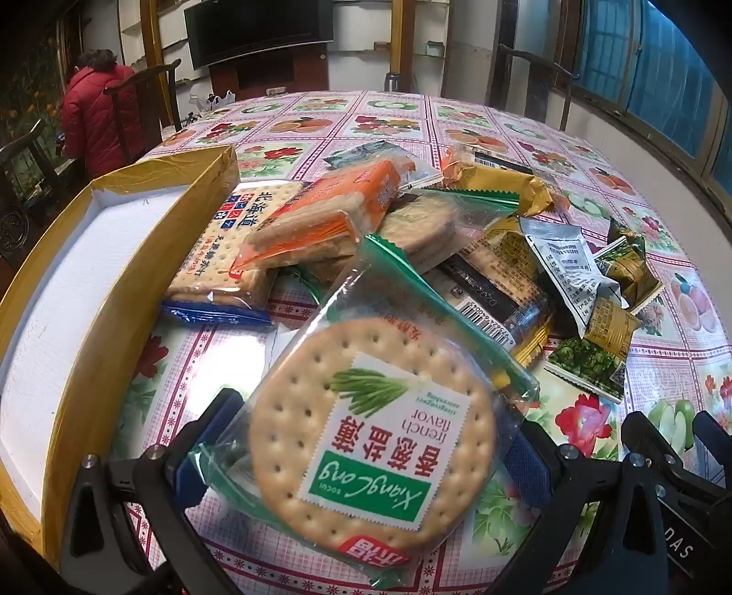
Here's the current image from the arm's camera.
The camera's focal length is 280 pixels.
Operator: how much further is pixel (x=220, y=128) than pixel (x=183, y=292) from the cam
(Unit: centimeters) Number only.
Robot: 22.0
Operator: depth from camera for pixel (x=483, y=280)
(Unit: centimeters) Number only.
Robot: 12.3
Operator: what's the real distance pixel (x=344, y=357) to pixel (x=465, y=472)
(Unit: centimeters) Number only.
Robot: 4.8
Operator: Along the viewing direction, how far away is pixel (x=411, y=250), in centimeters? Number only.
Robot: 10.5
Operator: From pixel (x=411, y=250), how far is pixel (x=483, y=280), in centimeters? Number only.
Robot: 4.2
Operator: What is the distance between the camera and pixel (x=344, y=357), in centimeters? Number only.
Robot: 7.3
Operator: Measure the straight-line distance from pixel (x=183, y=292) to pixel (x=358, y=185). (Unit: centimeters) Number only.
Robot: 10.2
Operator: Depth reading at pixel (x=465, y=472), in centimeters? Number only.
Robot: 6.6
